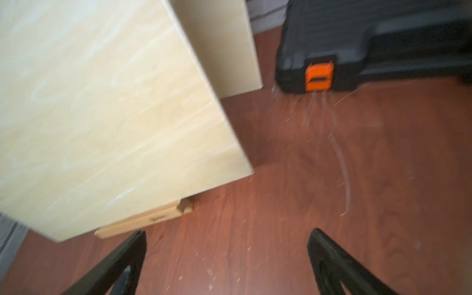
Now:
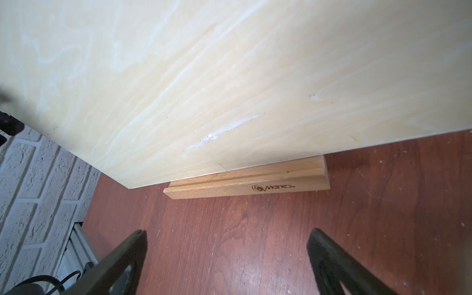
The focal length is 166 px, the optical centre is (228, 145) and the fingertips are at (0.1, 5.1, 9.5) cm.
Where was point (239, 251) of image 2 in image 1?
[155, 262]
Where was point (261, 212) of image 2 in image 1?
[170, 232]
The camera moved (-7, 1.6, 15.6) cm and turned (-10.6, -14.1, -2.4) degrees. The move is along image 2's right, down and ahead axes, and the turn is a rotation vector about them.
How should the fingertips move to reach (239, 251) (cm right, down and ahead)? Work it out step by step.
Match in image 1: (155, 262)
Lens distortion: small
Corrected for the turn = (155, 262) rotated by (10.6, 14.1, 2.4) degrees = (201, 213)
Disparity in x = 201 − 239 = -38 px
Pixels from centre = 201 − 228 = -27 px
Depth = (focal length × move right − pixels from centre × move ahead) / disparity = (166 × (-7) − (-27) × 15.6) / (-38) = (-1162 − (-421.2)) / (-38) = -740.8 / (-38) = 19.5 cm
Right of the camera ≈ 1.2 cm
Down from the camera ≈ 11.7 cm
Offset = (right, down, depth) − fingertips = (1.2, 11.7, 19.5) − (0.1, 5.1, 9.5) = (1.1, 6.6, 10.0) cm
If I closed now, would that point be between the fingertips? no
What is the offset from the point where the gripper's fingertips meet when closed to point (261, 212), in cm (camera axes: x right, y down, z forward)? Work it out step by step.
Match in image 1: (170, 232)
Lens distortion: small
Corrected for the turn = (170, 232) rotated by (10.6, 14.1, 2.4) degrees = (213, 191)
Disparity in x = 213 − 261 = -48 px
Pixels from centre = 213 − 228 = -15 px
Depth = (focal length × move right − pixels from centre × move ahead) / disparity = (166 × (-7) − (-15) × 15.6) / (-48) = (-1162 − (-234)) / (-48) = -928 / (-48) = 19.3 cm
Right of the camera ≈ 3.9 cm
Down from the camera ≈ 7.3 cm
Offset = (right, down, depth) − fingertips = (3.9, 7.3, 19.3) − (0.1, 5.1, 9.5) = (3.8, 2.2, 9.8) cm
If I closed now, would that point be between the fingertips? no
